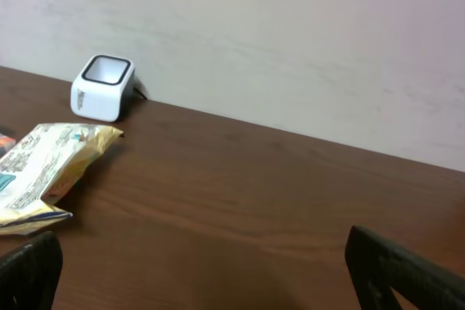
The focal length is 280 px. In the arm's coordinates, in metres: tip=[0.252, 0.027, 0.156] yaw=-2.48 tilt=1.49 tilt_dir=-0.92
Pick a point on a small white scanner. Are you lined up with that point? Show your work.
Small white scanner: pixel (102, 86)
Spot straight below the gripper: below the picture
Offset right in the picture ≈ -0.159 m
Offset up in the picture ≈ 0.411 m
Picture right, in the arm's axes = (cos(yaw), sin(yaw)) = (cos(-2.48), sin(-2.48)) = (-0.789, -0.614)
Picture up, in the arm's axes = (-sin(yaw), cos(yaw)) = (0.614, -0.789)
Move = offset right × picture right + offset up × picture up = -0.159 × (-0.789, -0.614) + 0.411 × (0.614, -0.789) = (0.378, -0.227) m
New position = tip + move = (0.252, 0.027) + (0.378, -0.227) = (0.630, -0.200) m
Length of the move = √(0.378² + (-0.227)²) = 0.441 m
Lined up (within 0.02 m)? 0.441 ≥ 0.02, so no
